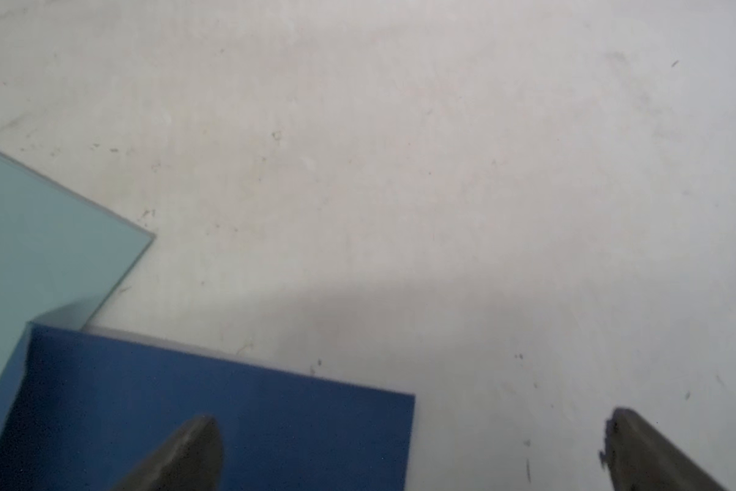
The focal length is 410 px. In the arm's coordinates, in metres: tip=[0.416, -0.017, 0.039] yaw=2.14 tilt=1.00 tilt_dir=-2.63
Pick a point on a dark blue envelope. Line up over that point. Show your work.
Dark blue envelope: pixel (303, 446)
Spot straight below the gripper: (402, 439)
Error right in the picture ≈ -0.028 m
Error up in the picture ≈ -0.002 m
Picture right, in the arm's axes = (cos(yaw), sin(yaw)) = (cos(2.14), sin(2.14)) = (-0.539, 0.842)
Picture up, in the arm's axes = (-sin(yaw), cos(yaw)) = (-0.842, -0.539)
Move = error right · picture right + error up · picture up = -0.028 · (-0.539, 0.842) + (-0.002) · (-0.842, -0.539) = (0.017, -0.022) m
New position = tip + move = (0.416, -0.017) + (0.017, -0.022) = (0.433, -0.039) m
Length of the move = √(0.017² + (-0.022)²) = 0.028 m
Lined up before moving (within 0.02 m)? 0.028 ≥ 0.02, so no
